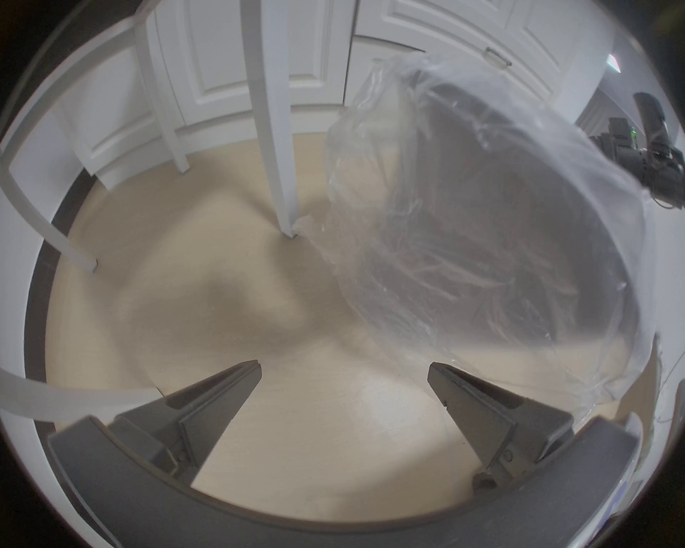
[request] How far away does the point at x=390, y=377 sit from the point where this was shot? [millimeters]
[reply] 217 millimeters
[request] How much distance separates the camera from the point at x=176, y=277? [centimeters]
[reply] 23 centimeters
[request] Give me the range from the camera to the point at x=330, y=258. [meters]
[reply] 0.28 meters
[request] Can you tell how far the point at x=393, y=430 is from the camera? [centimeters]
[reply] 19 centimeters
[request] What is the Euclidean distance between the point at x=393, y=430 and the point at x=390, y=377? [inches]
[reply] 3 inches
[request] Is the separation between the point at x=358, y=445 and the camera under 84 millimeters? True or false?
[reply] false
